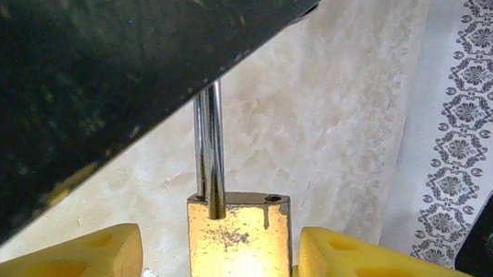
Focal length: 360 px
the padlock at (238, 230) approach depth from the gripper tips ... 7 mm
